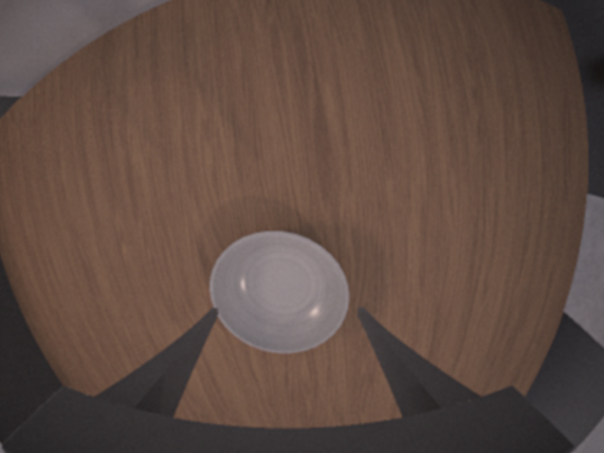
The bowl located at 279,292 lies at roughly 0.300 m from the camera.
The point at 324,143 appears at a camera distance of 0.259 m.
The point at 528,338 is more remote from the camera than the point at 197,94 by 0.054 m.
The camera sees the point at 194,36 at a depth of 0.232 m.
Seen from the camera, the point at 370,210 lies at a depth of 0.273 m.
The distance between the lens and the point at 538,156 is 0.238 m.
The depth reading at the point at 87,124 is 0.263 m.
